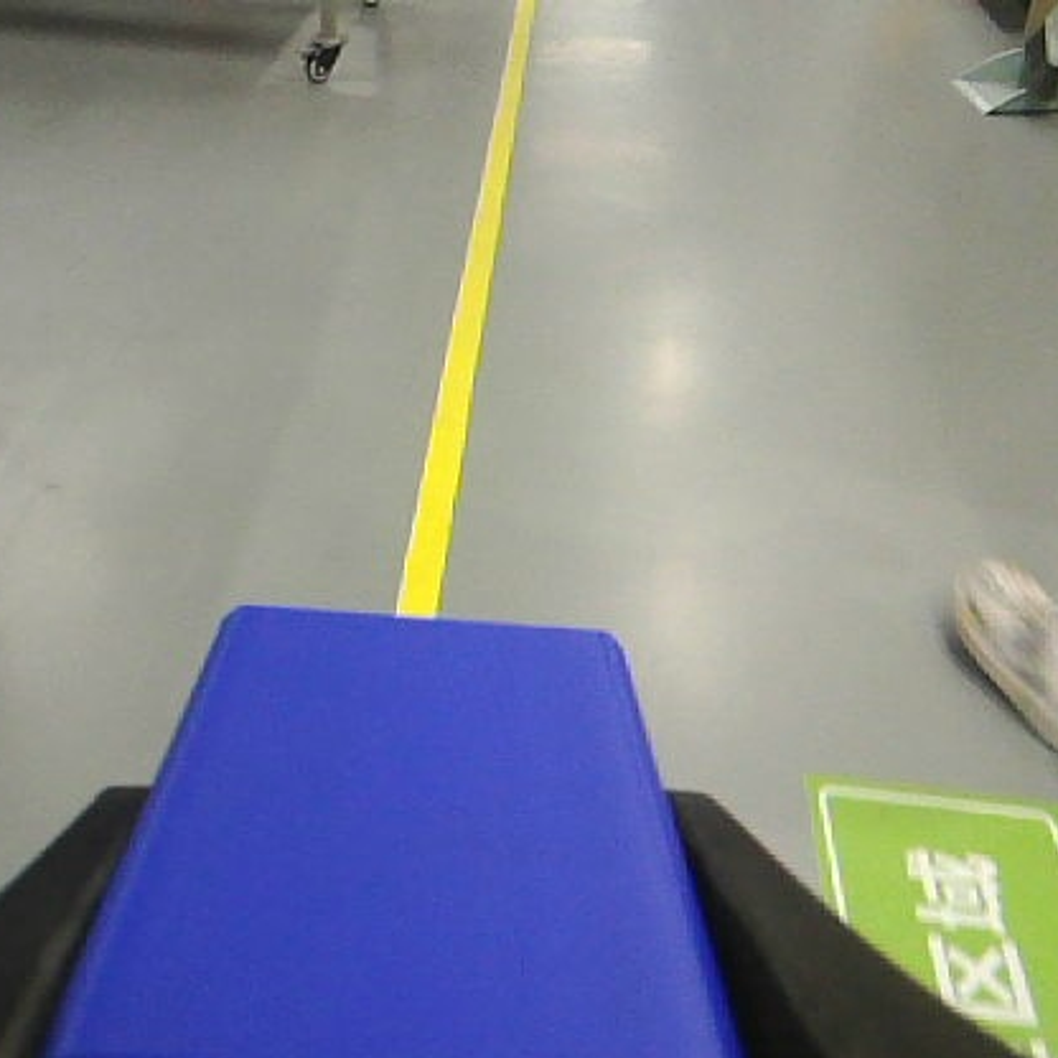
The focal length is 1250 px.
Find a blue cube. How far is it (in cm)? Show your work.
Location: (398, 972)
Edge pixels: (100, 914), (700, 914)
Apparent size = 700 - 100 = 600 px
Real size ≈ 4.5 cm
Depth = focal length * real size / apparent size = 1250 * 4.5 / 600 = 9.4 cm
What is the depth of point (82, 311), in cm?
228.1
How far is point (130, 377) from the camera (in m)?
2.108
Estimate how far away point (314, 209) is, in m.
2.666
